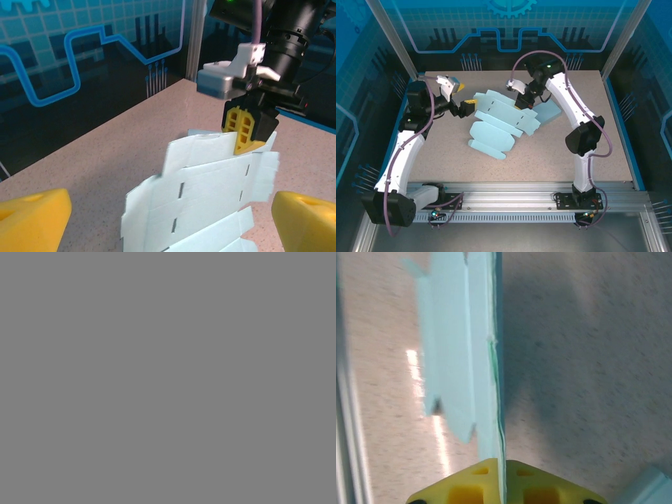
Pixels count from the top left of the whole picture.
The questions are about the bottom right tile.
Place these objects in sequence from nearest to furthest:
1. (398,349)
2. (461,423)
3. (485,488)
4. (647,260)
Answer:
(485,488)
(461,423)
(647,260)
(398,349)

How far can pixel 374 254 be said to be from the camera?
0.392m

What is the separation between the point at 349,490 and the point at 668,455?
424 mm

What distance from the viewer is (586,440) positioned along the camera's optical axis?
0.304 meters

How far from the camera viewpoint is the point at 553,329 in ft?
1.071

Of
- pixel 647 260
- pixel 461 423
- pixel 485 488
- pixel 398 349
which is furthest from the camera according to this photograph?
pixel 398 349

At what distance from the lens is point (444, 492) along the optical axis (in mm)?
67

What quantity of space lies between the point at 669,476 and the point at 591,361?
158 millimetres

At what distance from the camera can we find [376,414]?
1.185ft

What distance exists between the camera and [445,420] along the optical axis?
0.339 meters

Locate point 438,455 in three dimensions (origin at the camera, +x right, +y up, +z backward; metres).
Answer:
(-0.090, -0.105, -0.337)

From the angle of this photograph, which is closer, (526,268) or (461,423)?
(461,423)

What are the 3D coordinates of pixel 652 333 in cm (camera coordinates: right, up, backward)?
(17.9, 5.4, -30.3)

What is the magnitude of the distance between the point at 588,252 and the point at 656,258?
8.3 cm

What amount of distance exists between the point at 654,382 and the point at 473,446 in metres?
0.237

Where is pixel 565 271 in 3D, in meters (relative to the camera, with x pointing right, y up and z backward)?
(0.082, 0.141, -0.331)

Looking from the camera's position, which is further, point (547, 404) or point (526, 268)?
point (526, 268)

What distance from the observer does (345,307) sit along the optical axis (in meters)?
0.391

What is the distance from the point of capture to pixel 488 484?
7.2cm

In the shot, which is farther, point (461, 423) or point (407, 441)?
point (407, 441)

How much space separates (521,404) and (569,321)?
123 millimetres

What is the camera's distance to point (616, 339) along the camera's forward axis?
31.0 centimetres

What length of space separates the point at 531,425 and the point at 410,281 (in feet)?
0.911
